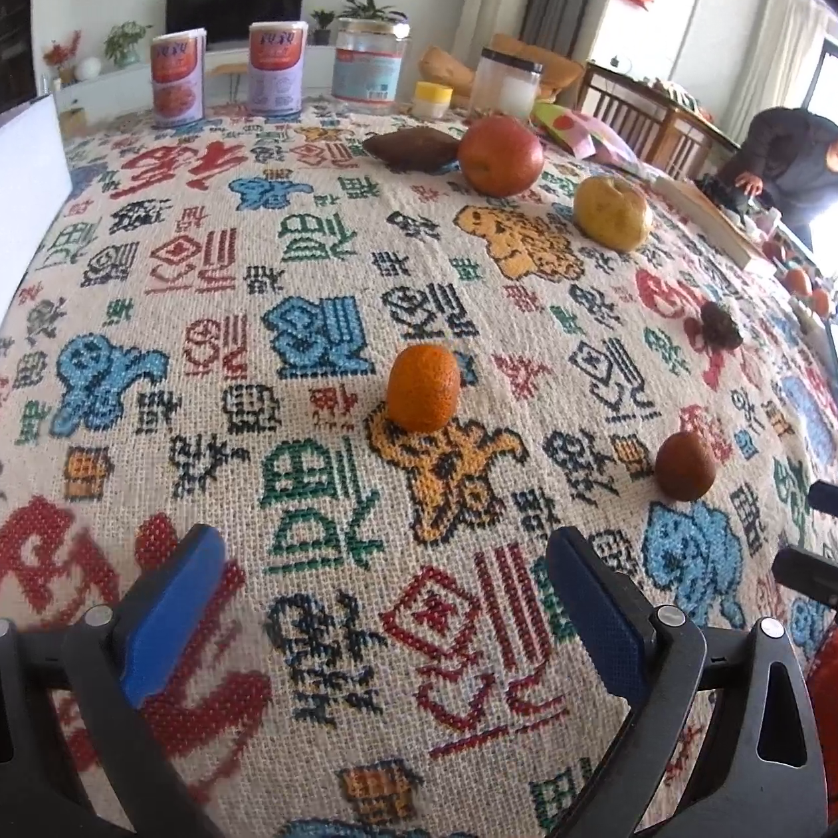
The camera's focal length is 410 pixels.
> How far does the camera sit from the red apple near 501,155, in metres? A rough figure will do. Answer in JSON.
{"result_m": 0.25}
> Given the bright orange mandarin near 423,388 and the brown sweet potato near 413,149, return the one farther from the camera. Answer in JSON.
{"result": "brown sweet potato"}
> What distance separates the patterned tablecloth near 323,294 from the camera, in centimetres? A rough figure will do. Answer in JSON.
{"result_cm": 19}
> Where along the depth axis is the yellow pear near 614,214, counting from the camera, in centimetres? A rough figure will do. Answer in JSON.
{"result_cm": 25}
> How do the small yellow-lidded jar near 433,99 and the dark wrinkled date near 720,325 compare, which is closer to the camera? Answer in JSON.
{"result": "dark wrinkled date"}
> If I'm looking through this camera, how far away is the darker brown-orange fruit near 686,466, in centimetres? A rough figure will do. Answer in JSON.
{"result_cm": 14}
